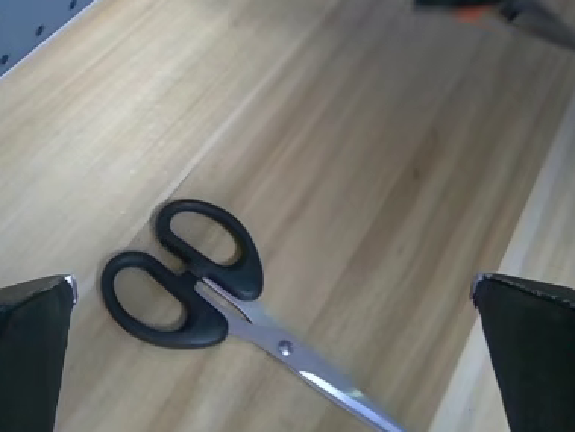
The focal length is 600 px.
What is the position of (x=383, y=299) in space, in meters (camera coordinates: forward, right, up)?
(0.249, 0.039, -0.035)

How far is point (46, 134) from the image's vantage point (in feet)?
0.837

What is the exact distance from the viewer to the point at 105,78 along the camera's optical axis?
27.8 centimetres

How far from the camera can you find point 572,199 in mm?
301

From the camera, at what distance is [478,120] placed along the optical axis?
1.034 feet

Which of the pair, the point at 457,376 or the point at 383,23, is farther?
the point at 383,23

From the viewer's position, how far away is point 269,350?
22.4 cm

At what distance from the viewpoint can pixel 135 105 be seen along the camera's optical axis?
0.274 meters

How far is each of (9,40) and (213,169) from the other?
108 mm

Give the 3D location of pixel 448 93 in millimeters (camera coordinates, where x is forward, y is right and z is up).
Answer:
(321, 82, 63)

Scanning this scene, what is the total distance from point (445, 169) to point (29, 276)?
193 mm

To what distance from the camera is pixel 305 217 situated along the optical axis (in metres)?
0.262

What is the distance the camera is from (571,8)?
384 millimetres

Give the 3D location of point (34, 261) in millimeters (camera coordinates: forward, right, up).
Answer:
(224, -99, -18)

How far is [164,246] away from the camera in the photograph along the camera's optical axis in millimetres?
239

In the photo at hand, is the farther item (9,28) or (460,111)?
(460,111)

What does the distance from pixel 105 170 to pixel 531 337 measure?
20.1 centimetres

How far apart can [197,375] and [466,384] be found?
0.105 metres

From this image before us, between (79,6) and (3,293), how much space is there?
9.53 inches

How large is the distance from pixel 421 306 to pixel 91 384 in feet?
0.441

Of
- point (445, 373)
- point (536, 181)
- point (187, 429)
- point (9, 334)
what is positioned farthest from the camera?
point (536, 181)

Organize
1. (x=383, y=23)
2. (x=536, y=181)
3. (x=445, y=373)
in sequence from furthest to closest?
(x=383, y=23), (x=536, y=181), (x=445, y=373)
